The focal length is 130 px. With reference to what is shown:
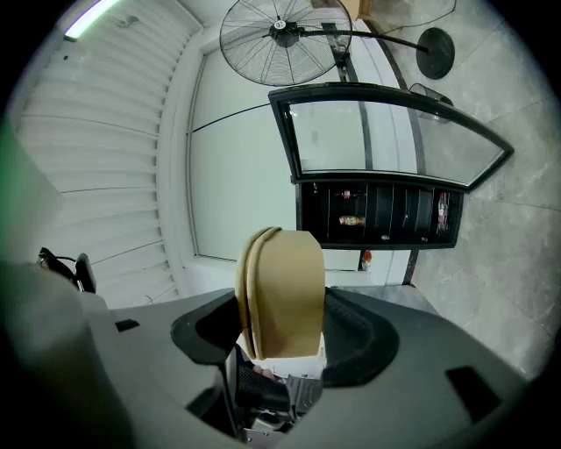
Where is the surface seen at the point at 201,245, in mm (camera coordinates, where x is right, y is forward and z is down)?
(-1234, 1827, 332)

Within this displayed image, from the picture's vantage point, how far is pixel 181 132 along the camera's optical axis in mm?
1450

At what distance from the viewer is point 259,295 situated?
7.6cm

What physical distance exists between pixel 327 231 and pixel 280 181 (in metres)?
0.756

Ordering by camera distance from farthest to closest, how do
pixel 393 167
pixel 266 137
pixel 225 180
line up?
1. pixel 225 180
2. pixel 266 137
3. pixel 393 167

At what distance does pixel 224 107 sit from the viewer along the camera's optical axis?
1.342m

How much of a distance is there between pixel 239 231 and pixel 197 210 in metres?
0.772

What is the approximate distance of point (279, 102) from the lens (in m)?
0.292

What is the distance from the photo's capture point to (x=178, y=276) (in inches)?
66.67

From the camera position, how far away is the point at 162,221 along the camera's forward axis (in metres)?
1.543

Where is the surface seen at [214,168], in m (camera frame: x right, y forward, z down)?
(-0.875, 1.532, -0.718)

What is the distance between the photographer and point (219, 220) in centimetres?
164.1

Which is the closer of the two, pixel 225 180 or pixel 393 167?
pixel 393 167

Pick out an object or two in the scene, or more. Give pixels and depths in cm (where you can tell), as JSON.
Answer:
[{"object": "standing fan", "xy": [280, 39]}, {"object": "container", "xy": [280, 290]}, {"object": "black mini fridge", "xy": [376, 214], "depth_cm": 87.2}]

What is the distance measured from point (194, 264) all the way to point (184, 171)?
4.487ft

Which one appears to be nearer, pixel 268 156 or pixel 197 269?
pixel 268 156

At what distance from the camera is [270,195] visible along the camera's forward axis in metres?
1.393

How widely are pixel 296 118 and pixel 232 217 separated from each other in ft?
4.601
